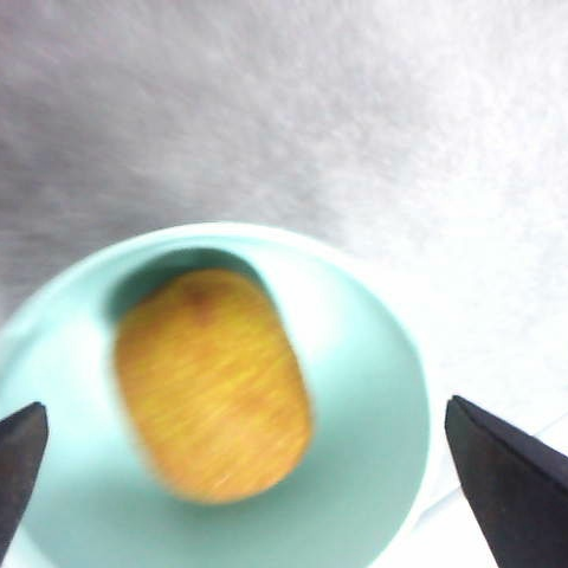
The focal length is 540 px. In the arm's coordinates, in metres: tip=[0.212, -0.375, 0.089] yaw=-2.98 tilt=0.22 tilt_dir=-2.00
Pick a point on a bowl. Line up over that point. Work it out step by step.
Bowl: pixel (99, 511)
Where the gripper would land: (241, 373)
Error right in the image: about -0.044 m
Error up in the image: about -0.051 m
Image right, in the arm's axes = (cos(yaw), sin(yaw)) = (cos(-2.98), sin(-2.98)) = (-0.987, -0.161)
Image up, in the arm's axes = (-sin(yaw), cos(yaw)) = (0.161, -0.987)
Move = error right * image right + error up * image up = -0.044 * (-0.987, -0.161) + (-0.051) * (0.161, -0.987) = (0.035, 0.057) m
New position = tip + move = (0.212, -0.375) + (0.035, 0.057) = (0.247, -0.318) m
Length of the move = sqrt(0.035^2 + 0.057^2) = 0.067 m
Lined up before the move (within 0.02 m)? 0.067 >= 0.02, so no
